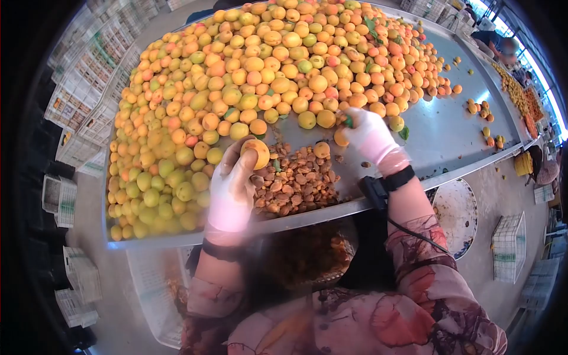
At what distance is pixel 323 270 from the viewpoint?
0.585 meters

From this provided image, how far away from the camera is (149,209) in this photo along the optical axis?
12.98 inches

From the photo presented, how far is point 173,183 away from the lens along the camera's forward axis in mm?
342

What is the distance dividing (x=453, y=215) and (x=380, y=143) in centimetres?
66.6

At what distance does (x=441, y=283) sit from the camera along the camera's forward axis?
168mm

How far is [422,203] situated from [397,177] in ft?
0.225

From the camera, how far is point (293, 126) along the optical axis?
0.465 metres

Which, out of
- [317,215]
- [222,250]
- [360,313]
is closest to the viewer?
[360,313]

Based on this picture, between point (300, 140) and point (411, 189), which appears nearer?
point (411, 189)

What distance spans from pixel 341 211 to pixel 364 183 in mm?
73

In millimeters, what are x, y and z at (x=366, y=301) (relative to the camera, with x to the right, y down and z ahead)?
(105, 179, 218)

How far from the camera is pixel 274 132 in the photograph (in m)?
0.440

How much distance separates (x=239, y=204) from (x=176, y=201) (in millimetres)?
214

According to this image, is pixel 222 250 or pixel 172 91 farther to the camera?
pixel 172 91

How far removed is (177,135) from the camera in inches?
14.41

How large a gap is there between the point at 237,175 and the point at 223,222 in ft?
0.227

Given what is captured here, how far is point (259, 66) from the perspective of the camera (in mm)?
378

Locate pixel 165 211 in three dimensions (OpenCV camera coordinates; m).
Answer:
(-0.294, 0.064, 0.329)

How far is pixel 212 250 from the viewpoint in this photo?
0.801 ft

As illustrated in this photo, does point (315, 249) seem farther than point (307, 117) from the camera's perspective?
Yes

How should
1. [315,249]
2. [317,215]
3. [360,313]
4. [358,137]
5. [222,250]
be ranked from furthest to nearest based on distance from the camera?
[315,249], [317,215], [358,137], [222,250], [360,313]

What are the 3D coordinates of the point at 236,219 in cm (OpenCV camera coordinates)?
(-8.5, 5.1, 24.5)

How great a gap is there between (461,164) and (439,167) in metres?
0.125
